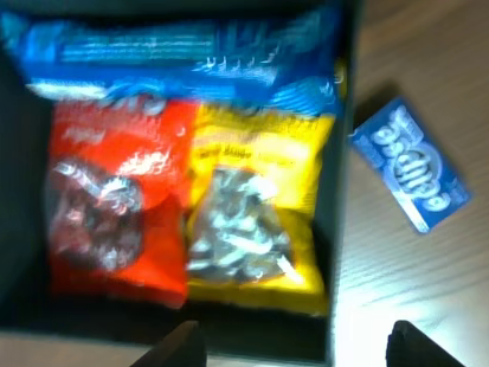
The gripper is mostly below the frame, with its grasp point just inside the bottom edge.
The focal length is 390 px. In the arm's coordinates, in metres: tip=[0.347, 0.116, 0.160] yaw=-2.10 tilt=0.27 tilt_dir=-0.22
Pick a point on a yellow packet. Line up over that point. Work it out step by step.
Yellow packet: at (255, 194)
Spot straight below the gripper: (313, 224)
Offset right in the picture ≈ -0.035 m
Offset up in the picture ≈ 0.021 m
Picture right, in the arm's axes = (cos(yaw), sin(yaw)) = (cos(-2.10), sin(-2.10)) = (-0.505, -0.863)
Picture up, in the arm's axes = (-sin(yaw), cos(yaw)) = (0.863, -0.505)
Move = offset right × picture right + offset up × picture up = -0.035 × (-0.505, -0.863) + 0.021 × (0.863, -0.505) = (0.036, 0.020) m
Goal = tip + move = (0.347, 0.116) + (0.036, 0.020) = (0.383, 0.136) m
Length of the move = √(0.036² + 0.020²) = 0.041 m
Lined up to begin with (within 0.02 m)? 0.041 ≥ 0.02, so no
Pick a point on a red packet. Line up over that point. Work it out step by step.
Red packet: at (111, 194)
Spot straight below the gripper: (313, 224)
Offset right in the picture ≈ -0.120 m
Offset up in the picture ≈ 0.020 m
Picture right, in the arm's axes = (cos(yaw), sin(yaw)) = (cos(-2.10), sin(-2.10)) = (-0.505, -0.863)
Picture up, in the arm's axes = (-sin(yaw), cos(yaw)) = (0.863, -0.505)
Move = offset right × picture right + offset up × picture up = -0.120 × (-0.505, -0.863) + 0.020 × (0.863, -0.505) = (0.078, 0.093) m
Goal = tip + move = (0.347, 0.116) + (0.078, 0.093) = (0.425, 0.209) m
Length of the move = √(0.078² + 0.093²) = 0.121 m
Lined up to begin with (within 0.02 m)? 0.121 ≥ 0.02, so no
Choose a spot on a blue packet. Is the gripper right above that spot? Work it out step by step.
Blue packet: at (165, 53)
Spot straight below the gripper: (313, 224)
Offset right in the picture ≈ -0.076 m
Offset up in the picture ≈ 0.096 m
Picture right, in the arm's axes = (cos(yaw), sin(yaw)) = (cos(-2.10), sin(-2.10)) = (-0.505, -0.863)
Picture up, in the arm's axes = (-sin(yaw), cos(yaw)) = (0.863, -0.505)
Move = offset right × picture right + offset up × picture up = -0.076 × (-0.505, -0.863) + 0.096 × (0.863, -0.505) = (0.121, 0.017) m
Goal = tip + move = (0.347, 0.116) + (0.121, 0.017) = (0.468, 0.133) m
Length of the move = √(0.121² + 0.017²) = 0.122 m
Lined up (within 0.02 m)? 0.122 ≥ 0.02, so no
